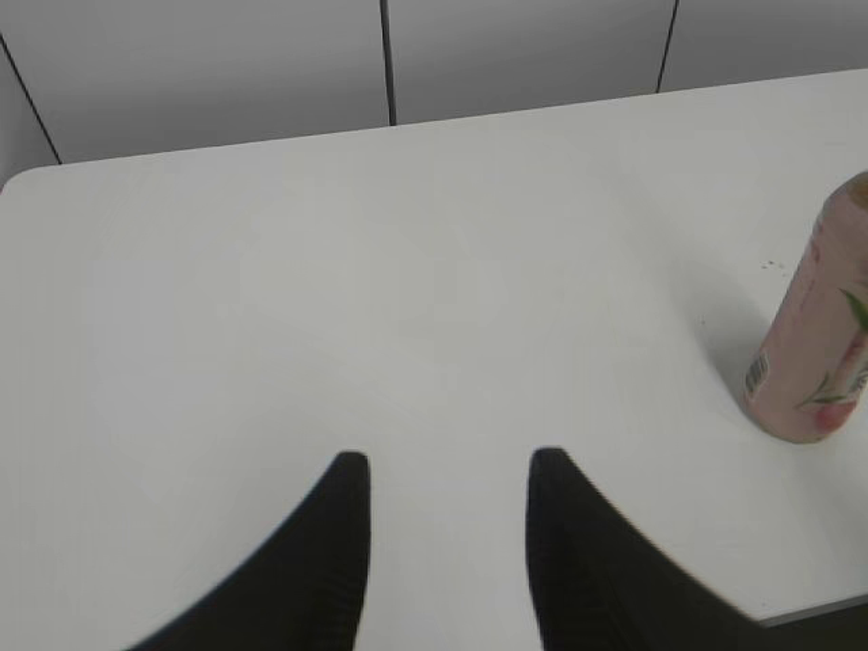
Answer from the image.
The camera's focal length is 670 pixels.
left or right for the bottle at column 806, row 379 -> The bottle at column 806, row 379? right.
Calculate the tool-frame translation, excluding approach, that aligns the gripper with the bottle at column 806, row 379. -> It's 222 millimetres to the right and 114 millimetres down.
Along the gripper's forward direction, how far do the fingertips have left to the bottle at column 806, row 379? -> Approx. 268 millimetres.
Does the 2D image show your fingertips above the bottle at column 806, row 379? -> No.
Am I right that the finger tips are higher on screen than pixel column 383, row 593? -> Yes.
